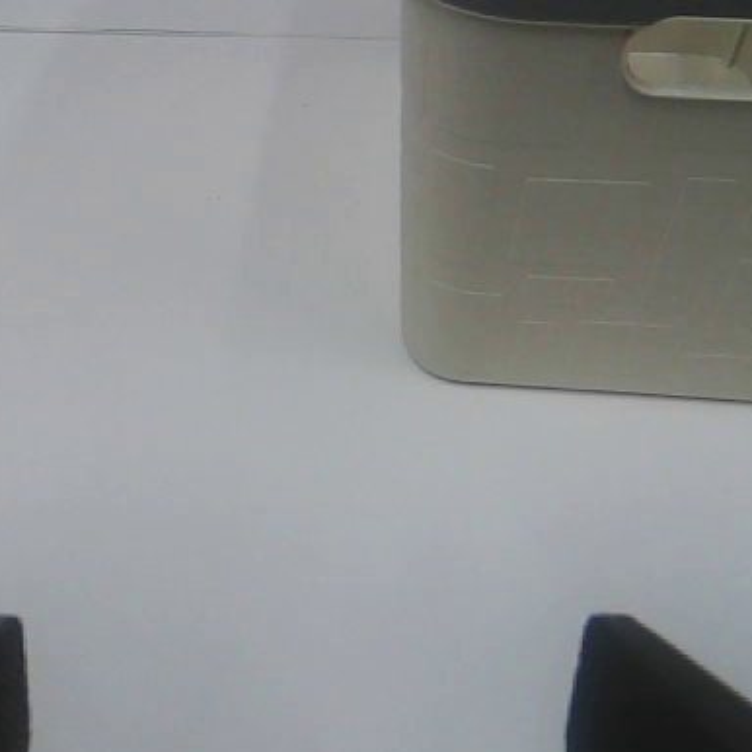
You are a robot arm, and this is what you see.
Ignoring sideways offset, the beige bin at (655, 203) is ahead of the fingertips along the gripper's pointing direction by 28 cm.
To bring the jaws onto the beige bin vertically in the wrist view, the gripper should travel 2 cm up.
For the fingers to line up with the beige bin, the hand should shift 14 cm to the right.
